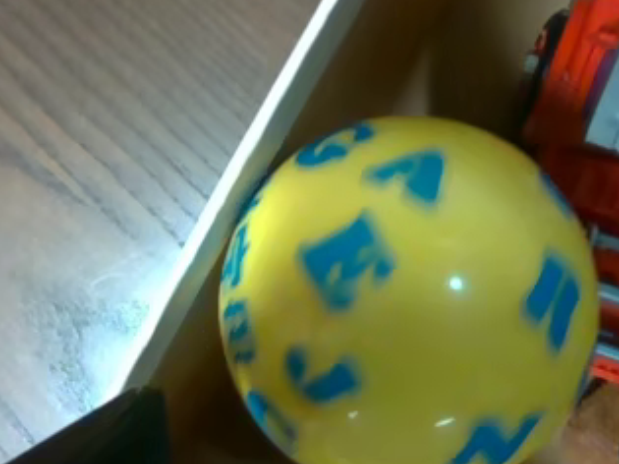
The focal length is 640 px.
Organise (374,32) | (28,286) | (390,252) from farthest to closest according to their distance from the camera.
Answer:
(28,286) → (374,32) → (390,252)

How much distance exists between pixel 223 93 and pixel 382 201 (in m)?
0.131

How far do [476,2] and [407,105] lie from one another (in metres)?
0.036

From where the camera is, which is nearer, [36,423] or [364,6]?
[364,6]

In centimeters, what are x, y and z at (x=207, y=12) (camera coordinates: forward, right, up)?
(20.5, -3.2, 7.0)

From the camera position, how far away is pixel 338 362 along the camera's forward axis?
0.291ft

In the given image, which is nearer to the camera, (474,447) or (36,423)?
(474,447)

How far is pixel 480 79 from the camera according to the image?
0.186 m

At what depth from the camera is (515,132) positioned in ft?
0.606

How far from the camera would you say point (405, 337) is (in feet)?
0.282

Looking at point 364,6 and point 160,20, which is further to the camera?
point 160,20

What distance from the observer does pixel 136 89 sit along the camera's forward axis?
213mm

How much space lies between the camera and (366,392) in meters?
0.088

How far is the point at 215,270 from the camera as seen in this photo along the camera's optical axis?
108 millimetres

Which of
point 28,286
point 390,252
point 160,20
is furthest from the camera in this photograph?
point 28,286

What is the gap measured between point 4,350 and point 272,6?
0.149 metres

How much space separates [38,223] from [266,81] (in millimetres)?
92

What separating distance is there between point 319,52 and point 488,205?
35mm

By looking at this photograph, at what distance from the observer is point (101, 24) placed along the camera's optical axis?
214 mm

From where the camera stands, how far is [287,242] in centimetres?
9.2

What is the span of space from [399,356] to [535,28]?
5.25 inches

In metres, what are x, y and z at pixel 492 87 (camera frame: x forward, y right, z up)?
(0.186, 0.055, 0.043)

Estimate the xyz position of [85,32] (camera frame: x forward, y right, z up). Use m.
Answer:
(0.215, -0.072, 0.065)
